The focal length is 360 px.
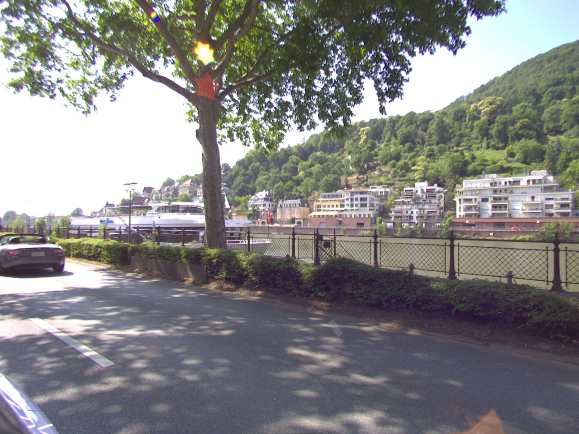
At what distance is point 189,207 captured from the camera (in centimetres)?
4213

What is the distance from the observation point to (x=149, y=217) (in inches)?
1561

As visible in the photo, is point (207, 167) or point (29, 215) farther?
point (29, 215)

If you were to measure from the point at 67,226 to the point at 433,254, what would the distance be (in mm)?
33338

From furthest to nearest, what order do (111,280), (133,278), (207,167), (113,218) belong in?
(113,218) > (207,167) > (133,278) > (111,280)

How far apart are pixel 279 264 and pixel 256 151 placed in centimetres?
1504

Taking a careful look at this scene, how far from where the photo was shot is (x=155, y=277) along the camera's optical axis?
1087 centimetres

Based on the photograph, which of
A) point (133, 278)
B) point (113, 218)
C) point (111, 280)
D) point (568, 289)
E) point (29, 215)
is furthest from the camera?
point (113, 218)

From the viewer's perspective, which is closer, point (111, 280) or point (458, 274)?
point (458, 274)

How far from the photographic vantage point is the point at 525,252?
820cm

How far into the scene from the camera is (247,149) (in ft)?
72.4

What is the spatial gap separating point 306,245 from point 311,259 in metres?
0.59

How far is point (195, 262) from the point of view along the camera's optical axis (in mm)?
10107

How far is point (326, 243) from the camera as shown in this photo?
12598 millimetres

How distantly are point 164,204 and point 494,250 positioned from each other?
1437 inches

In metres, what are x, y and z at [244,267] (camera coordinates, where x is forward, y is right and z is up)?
(8.45, -1.04, -1.14)

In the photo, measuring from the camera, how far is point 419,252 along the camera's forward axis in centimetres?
995

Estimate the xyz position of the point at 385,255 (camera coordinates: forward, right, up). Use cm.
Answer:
(1063, 287, -110)

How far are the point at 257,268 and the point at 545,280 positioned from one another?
6515 millimetres

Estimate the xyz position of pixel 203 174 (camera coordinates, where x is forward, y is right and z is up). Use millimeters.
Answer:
(12442, -2946, 1414)

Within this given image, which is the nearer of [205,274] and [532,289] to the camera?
[532,289]

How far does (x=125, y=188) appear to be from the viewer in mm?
21324

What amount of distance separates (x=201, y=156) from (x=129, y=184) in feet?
34.3
